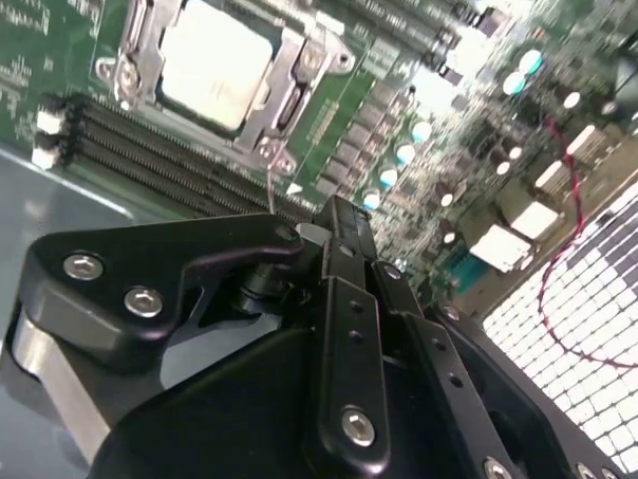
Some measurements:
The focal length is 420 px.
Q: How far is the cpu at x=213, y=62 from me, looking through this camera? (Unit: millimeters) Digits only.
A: 180
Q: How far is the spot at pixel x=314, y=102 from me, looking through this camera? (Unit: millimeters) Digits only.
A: 194
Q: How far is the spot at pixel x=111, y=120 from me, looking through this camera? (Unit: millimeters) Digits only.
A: 205
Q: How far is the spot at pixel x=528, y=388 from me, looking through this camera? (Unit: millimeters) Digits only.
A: 99
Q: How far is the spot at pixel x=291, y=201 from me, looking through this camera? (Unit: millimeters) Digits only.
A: 223
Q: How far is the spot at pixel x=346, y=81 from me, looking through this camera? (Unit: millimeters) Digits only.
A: 188
